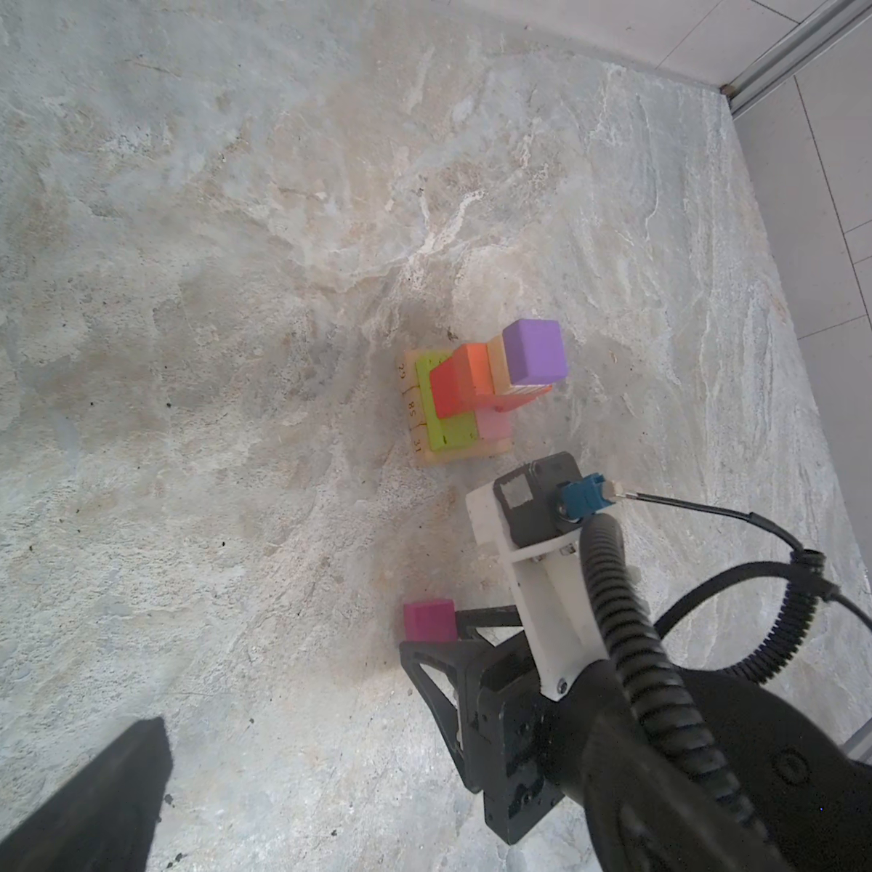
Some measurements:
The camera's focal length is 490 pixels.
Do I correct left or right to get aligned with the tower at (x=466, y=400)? I'd say right.
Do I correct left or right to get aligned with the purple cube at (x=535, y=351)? I'd say right.
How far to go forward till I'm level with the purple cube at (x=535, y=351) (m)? Estimated 0.198 m.
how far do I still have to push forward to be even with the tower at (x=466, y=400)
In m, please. 0.217 m along the approach axis.
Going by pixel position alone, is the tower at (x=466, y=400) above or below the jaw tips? The tower at (x=466, y=400) appears above the jaw tips in the picture.
